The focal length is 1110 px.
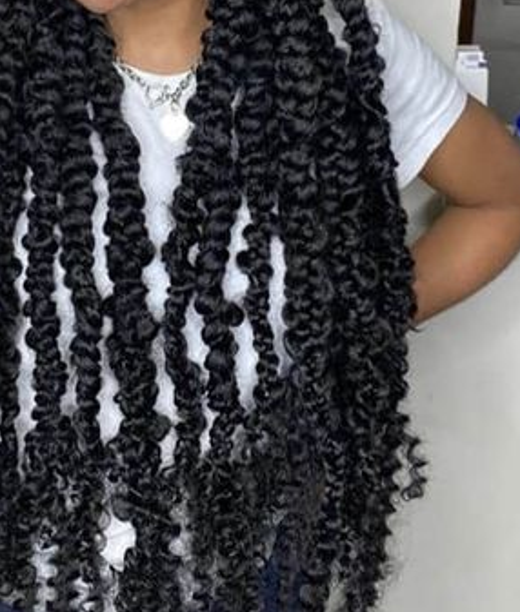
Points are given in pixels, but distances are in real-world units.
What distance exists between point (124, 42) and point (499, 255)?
15.0 inches

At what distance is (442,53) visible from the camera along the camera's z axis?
1.01m

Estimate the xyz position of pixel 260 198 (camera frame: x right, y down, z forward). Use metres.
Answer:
(0.00, -0.08, 0.81)

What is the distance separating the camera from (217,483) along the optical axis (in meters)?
0.88

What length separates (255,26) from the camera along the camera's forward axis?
2.58 feet

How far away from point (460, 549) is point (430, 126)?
546mm

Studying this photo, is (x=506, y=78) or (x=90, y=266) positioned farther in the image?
(x=506, y=78)

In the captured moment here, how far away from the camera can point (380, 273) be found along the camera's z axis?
0.90m

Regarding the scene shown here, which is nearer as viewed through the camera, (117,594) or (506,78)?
(117,594)

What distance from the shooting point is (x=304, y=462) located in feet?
2.99

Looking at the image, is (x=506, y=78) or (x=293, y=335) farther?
(x=506, y=78)

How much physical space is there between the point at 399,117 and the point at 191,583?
1.38ft

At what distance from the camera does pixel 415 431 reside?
3.91 ft

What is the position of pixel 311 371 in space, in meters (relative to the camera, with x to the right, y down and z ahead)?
(0.04, 0.05, 0.87)

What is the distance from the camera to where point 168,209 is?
82 centimetres

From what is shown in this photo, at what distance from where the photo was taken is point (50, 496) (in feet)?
2.90

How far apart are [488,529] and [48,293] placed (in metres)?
0.63

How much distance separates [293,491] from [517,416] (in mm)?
342

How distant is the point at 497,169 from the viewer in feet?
3.09

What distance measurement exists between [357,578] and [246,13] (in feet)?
1.69

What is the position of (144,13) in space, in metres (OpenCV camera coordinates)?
(-0.08, -0.22, 0.80)
